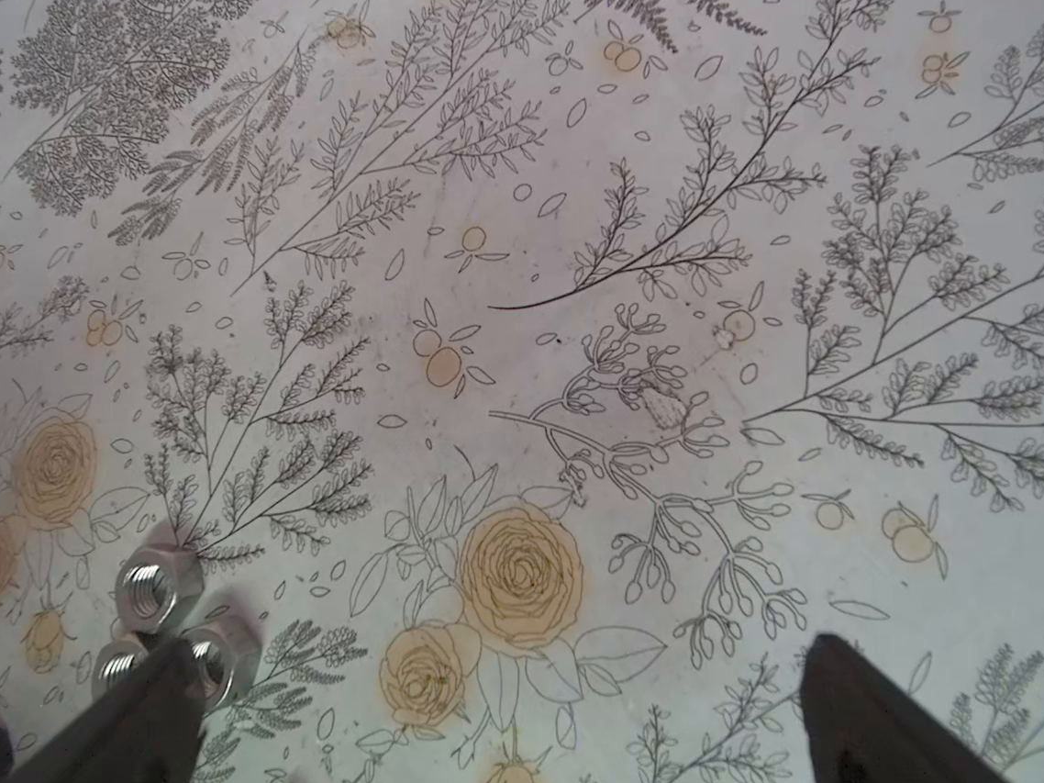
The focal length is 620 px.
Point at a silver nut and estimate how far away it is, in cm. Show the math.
Pixel: (161, 573)
Edges: (115, 589), (202, 589)
Size in pixels = 202 - 115 = 87 px
True size ≈ 2.8 cm
Distance from the camera = focal length · true size / size in pixels = 620 · 2.8 / 87 = 20.0 cm
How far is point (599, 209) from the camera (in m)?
0.21
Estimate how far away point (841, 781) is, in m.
0.09
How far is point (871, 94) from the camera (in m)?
0.19
